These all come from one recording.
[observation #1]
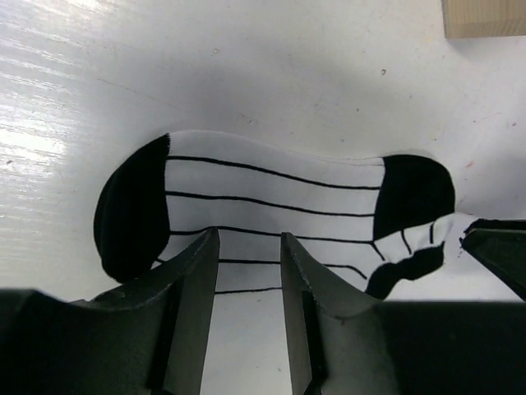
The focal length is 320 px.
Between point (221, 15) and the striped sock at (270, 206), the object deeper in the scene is the striped sock at (270, 206).
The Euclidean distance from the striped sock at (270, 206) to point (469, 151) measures 0.146 m.
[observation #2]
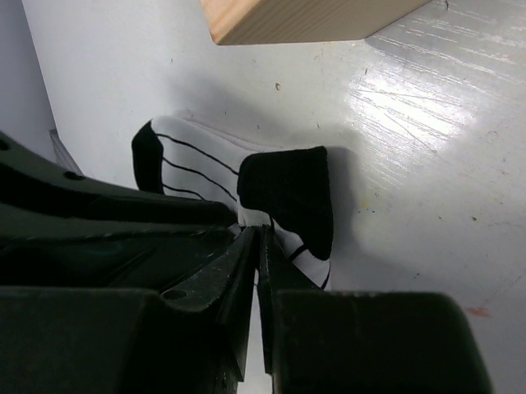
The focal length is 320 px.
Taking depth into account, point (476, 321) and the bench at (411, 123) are 0.064 m apart.
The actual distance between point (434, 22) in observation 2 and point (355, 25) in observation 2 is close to 0.021 m.
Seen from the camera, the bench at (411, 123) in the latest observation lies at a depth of 0.094 m.
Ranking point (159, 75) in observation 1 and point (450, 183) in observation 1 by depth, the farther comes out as point (450, 183) in observation 1.
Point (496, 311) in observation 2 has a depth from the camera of 0.092 m.
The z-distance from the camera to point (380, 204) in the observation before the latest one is 0.188 m.
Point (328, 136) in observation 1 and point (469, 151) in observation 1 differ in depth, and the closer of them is point (328, 136) in observation 1.
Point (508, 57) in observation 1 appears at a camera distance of 0.193 m.
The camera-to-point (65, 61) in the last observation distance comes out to 0.369 m.
